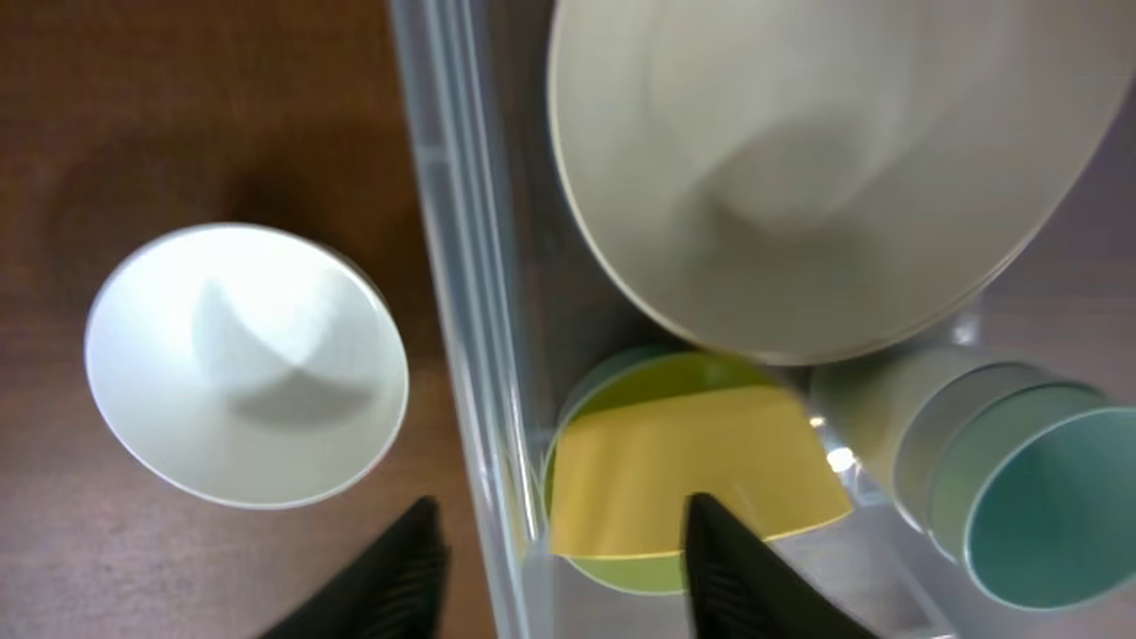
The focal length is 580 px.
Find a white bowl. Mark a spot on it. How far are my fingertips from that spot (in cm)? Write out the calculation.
Where the fingertips would meet: at (564, 525), depth ≈ 9.5 cm
White bowl: at (822, 149), depth ≈ 24.7 cm
Forward = object depth − fingertip depth = 24.7 − 9.5 = 15.2 cm
Right of the fingertips ≈ 11.0 cm
Down from the fingertips ≈ -10.7 cm
Straight-line distance = √(forward² + right² + down²) = √(15.2² + 11.0² + (-10.7)²) = 21.6 cm
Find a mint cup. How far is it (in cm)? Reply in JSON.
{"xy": [1032, 496], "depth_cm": 22.2}
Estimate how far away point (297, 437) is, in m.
0.273
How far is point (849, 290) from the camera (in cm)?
24.1
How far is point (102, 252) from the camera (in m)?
0.250
